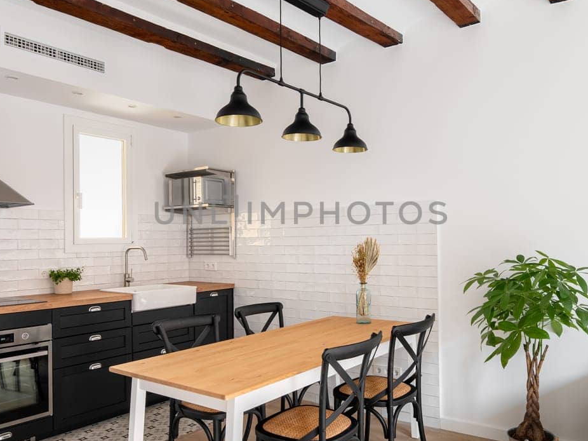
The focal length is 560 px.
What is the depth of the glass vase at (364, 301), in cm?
383.6
